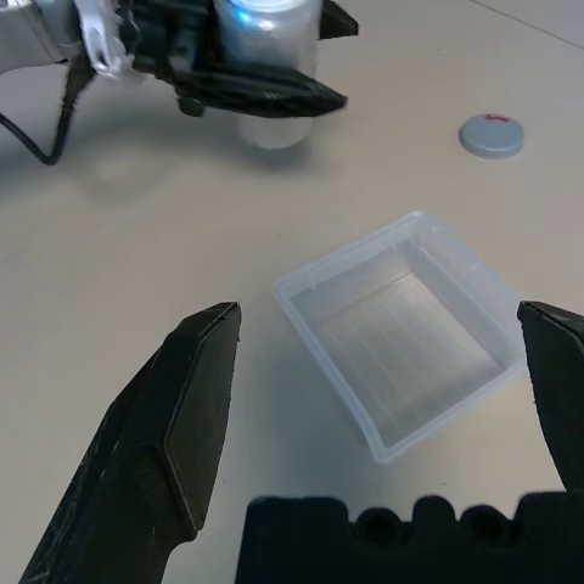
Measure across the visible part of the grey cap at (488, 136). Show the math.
Real size ≈ 5.1 cm
Edge pixels: (459, 136), (524, 136)
Apparent size = 524 - 459 = 65 px
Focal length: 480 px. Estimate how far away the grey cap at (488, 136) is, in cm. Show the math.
Depth = focal length · real size / apparent size = 480 · 5.1 / 65 = 37.7 cm
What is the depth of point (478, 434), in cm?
23.8
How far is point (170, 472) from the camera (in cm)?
7.6
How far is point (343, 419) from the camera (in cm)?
24.9
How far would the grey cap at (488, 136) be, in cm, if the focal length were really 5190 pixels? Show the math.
Depth = focal length · real size / apparent size = 5190 · 5.1 / 65 = 407.2 cm
